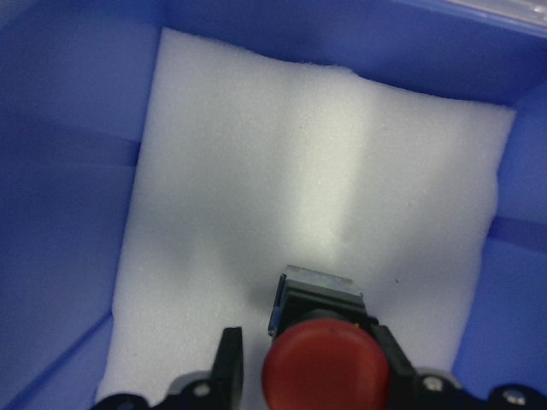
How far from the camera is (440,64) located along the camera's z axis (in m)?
0.18

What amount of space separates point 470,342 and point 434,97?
120 mm

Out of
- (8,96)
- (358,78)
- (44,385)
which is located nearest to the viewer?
(8,96)

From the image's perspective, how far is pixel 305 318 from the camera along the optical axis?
0.15 metres

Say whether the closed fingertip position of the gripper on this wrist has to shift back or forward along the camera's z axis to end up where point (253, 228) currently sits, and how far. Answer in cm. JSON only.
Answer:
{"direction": "forward", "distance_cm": 3.2}

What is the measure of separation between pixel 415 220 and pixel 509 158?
5.3 centimetres

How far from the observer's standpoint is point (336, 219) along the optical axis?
193 mm

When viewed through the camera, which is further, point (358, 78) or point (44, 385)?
point (358, 78)

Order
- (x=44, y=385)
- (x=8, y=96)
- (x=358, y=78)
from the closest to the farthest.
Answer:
(x=8, y=96) < (x=44, y=385) < (x=358, y=78)

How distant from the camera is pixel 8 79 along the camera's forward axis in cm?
9.1

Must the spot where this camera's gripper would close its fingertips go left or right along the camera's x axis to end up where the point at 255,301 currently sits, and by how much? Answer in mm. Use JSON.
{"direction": "left", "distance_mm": 22}

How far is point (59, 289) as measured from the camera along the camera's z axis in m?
0.14

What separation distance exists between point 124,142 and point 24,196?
0.07m

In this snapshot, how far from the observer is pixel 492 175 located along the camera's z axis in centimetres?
19.3

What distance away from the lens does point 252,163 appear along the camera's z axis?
0.621ft

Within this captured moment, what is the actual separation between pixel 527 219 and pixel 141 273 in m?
0.18

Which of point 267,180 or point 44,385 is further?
point 267,180

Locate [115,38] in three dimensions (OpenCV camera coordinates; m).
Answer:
(-0.056, -0.058, 0.139)

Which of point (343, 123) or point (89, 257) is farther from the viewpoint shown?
point (343, 123)

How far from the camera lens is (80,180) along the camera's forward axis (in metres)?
0.14

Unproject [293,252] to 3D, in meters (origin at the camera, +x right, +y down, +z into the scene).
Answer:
(0.009, 0.023, 0.194)

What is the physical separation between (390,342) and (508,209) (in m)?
0.09

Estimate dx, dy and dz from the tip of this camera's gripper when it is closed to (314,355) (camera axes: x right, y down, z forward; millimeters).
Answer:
(1, -8, -30)

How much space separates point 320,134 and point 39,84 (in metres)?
0.12

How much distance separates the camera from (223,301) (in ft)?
0.64

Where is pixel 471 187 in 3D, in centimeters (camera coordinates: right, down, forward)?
(9.5, -0.9, 19.3)

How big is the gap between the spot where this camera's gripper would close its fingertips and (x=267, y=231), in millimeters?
57
